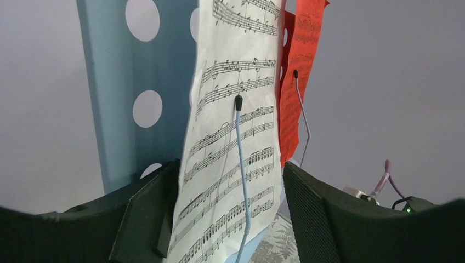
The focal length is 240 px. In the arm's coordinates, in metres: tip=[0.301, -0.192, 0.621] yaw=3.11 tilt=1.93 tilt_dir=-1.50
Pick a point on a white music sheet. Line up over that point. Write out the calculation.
White music sheet: at (214, 148)
Where the gripper would land: (203, 247)
Gap right in the picture ≈ -0.010 m (as if seen from straight overhead; perspective puts the point's pixel right of the landing spot)
Gap up in the picture ≈ 0.026 m
Picture right, in the arm's axes = (cos(yaw), sin(yaw)) = (cos(3.11), sin(3.11)) = (-1.000, 0.032)
Picture up, in the arm's axes = (-sin(yaw), cos(yaw)) = (-0.032, -1.000)
Move = gap right × picture right + gap up × picture up = -0.010 × (-1.000, 0.032) + 0.026 × (-0.032, -1.000) = (0.009, -0.026) m
Goal = tip + move = (0.301, -0.192) + (0.009, -0.026) = (0.310, -0.218) m
Length of the move = √(0.009² + (-0.026)²) = 0.028 m
Lined up to begin with (within 0.02 m)? 0.028 ≥ 0.02, so no
